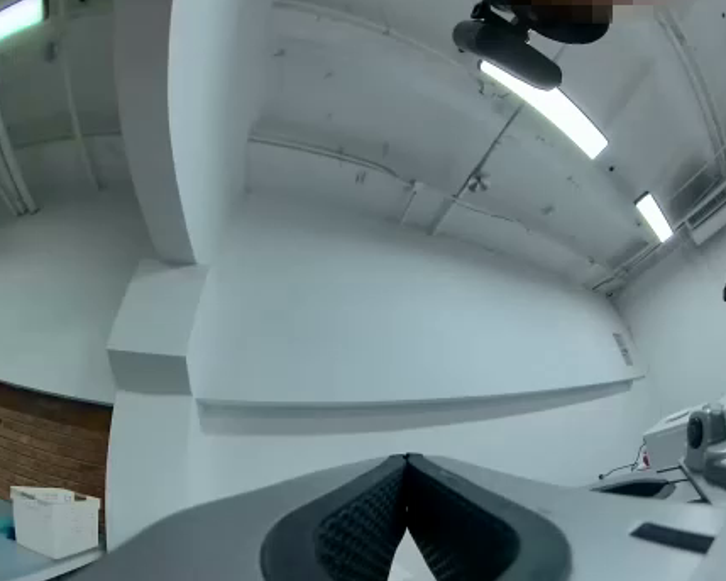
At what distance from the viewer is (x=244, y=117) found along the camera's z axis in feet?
4.757

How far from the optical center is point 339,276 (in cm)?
167.0

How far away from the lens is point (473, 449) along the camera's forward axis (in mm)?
1316

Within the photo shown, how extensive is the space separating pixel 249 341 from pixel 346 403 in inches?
22.97

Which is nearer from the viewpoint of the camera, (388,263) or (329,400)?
(329,400)

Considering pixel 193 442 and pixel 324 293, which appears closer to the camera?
pixel 193 442

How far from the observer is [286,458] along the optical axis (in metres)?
1.075

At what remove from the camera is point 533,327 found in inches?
78.14

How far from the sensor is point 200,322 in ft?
3.686

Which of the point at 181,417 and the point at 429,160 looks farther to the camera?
the point at 429,160

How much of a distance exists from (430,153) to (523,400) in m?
2.038

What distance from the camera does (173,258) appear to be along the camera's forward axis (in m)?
1.169

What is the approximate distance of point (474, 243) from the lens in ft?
7.900

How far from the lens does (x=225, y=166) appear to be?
140.9cm

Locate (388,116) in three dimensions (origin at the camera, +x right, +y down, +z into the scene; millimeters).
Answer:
(140, -1175, 1590)

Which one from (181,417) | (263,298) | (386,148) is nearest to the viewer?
(181,417)

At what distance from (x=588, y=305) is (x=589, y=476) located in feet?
7.456

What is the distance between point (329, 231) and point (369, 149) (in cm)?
65.4

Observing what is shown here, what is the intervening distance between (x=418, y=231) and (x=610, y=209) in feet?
6.937

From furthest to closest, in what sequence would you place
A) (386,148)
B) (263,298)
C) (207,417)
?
(386,148), (263,298), (207,417)

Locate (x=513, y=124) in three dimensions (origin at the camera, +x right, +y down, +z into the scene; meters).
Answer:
(1.024, -1.241, 1.533)

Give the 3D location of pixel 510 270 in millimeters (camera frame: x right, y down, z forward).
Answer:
(1508, -251, 2401)

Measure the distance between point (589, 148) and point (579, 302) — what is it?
6.468 ft
